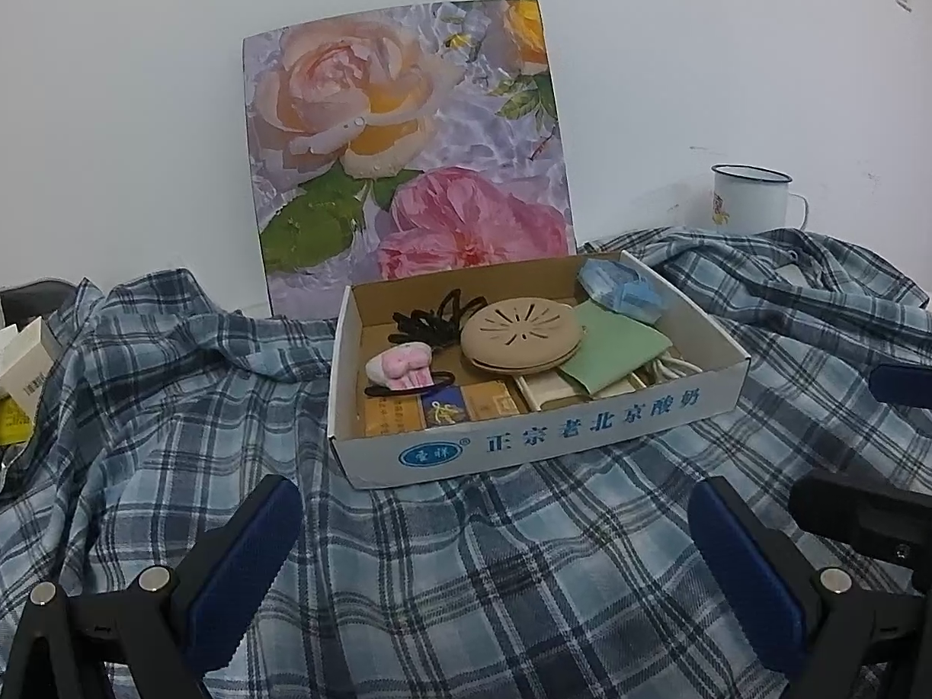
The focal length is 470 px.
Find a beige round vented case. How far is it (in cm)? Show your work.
Position in the image: (519, 333)
Endpoints: (462, 335), (581, 335)
Apparent span = 581 - 462 = 119 px
Physical span ≈ 7.9 cm
Depth = focal length · physical span / apparent span = 470 · 7.9 / 119 = 31.2 cm
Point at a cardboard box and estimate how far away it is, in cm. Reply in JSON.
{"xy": [472, 447], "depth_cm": 23.1}
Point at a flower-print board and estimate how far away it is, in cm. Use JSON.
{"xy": [405, 144], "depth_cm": 39.8}
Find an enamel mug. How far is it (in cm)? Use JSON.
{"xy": [747, 195], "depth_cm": 47.5}
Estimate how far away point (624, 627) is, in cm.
16.1
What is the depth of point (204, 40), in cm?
34.4
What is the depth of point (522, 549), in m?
0.197
